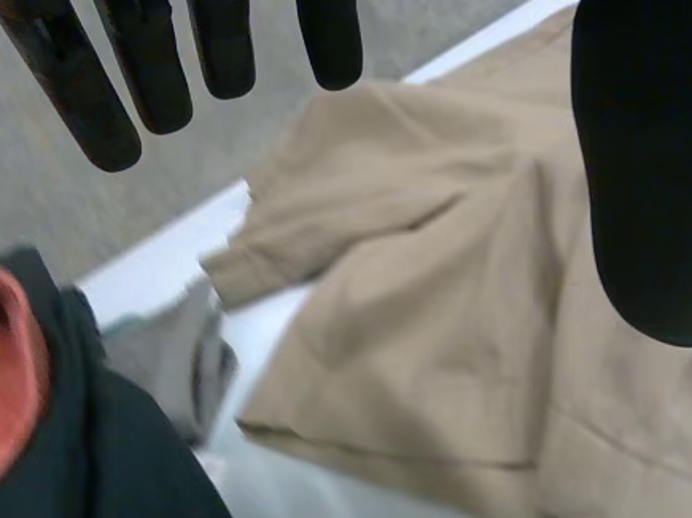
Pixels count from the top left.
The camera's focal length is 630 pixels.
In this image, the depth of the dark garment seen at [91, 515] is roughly 0.252 m.
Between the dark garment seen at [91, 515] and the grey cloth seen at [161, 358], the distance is 0.107 m.
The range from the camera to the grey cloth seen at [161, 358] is 0.346 m.
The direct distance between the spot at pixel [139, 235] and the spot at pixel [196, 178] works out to 0.086 m.
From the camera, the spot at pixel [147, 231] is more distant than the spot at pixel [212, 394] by 0.312 m.
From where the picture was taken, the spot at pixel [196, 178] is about 0.664 m away.
